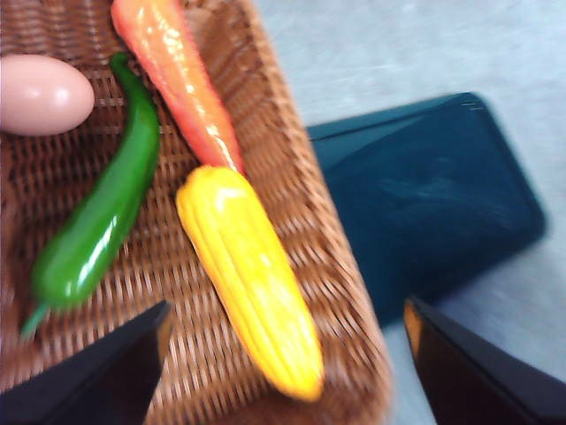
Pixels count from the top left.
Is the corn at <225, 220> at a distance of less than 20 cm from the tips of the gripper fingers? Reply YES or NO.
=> YES
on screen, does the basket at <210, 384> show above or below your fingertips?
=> Below
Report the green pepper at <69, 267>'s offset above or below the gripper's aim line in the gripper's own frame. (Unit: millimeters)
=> 24 mm down
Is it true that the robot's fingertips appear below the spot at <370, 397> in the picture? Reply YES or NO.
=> NO
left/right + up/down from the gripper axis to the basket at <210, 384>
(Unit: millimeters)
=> 47 mm left, then 104 mm down
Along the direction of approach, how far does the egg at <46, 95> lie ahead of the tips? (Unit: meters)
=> About 0.121 m
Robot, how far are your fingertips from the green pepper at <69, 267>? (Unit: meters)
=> About 0.133 m
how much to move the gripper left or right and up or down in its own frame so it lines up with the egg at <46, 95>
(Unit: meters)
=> 0.132 m left, then 0.054 m up
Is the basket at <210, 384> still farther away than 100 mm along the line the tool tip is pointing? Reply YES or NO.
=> NO
